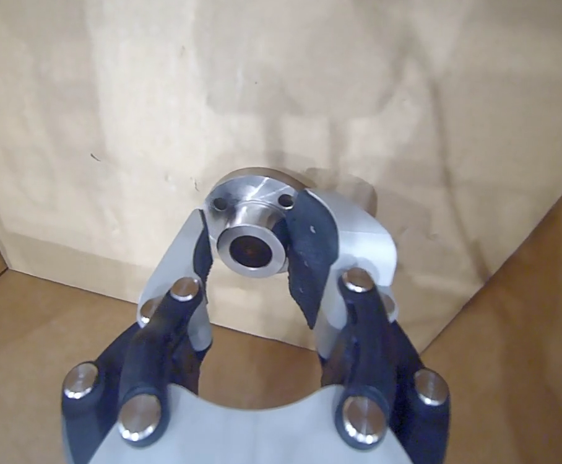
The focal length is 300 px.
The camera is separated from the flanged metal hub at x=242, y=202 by 4.7 inches.
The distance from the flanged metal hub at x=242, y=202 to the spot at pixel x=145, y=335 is 2.4 inches.
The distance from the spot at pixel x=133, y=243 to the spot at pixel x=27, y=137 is 2.8 inches.
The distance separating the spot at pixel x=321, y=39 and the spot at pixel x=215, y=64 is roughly 1.5 inches.
